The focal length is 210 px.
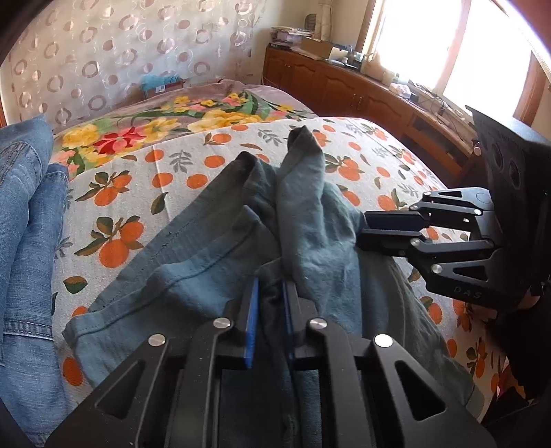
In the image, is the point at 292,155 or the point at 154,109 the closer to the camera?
the point at 292,155

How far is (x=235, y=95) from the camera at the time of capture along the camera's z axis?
1.00 meters

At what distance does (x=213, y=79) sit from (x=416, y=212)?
2.02 metres

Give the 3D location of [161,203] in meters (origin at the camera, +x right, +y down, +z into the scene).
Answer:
(-0.090, -0.024, 0.159)

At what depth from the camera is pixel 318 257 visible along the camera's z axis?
0.413 ft

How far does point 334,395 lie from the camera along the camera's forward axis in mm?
44

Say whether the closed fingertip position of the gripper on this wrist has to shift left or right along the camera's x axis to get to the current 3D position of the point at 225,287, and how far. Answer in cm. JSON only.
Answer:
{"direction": "left", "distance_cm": 2.8}

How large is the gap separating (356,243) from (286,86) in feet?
6.28

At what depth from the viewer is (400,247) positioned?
13.9cm

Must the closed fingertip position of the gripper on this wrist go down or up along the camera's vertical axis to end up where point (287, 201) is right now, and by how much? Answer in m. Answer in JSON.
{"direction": "up", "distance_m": 0.055}

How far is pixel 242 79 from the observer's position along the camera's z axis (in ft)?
5.39

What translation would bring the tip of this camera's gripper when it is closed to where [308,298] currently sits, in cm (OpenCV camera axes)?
(2.0, 0.1, -2.3)

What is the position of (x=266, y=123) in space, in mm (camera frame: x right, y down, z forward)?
(-6, -145, 260)

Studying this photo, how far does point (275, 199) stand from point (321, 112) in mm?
1634

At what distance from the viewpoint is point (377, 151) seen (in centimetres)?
27.9

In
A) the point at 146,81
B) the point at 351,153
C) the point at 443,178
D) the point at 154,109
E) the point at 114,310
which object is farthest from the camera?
the point at 146,81

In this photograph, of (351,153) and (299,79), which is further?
(299,79)

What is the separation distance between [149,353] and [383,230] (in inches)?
6.70

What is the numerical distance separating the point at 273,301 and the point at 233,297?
0.99 inches

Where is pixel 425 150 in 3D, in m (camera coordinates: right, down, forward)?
(0.939, -0.493, 0.974)

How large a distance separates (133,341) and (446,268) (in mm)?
198

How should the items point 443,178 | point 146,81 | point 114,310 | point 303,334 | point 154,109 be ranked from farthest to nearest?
point 146,81
point 443,178
point 154,109
point 114,310
point 303,334

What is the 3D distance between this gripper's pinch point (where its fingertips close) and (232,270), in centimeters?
2.7

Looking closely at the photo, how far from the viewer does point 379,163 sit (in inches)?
10.10

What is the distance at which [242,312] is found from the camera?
8.5 centimetres

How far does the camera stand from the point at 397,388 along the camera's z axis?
0.04 meters

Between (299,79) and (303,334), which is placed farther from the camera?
(299,79)
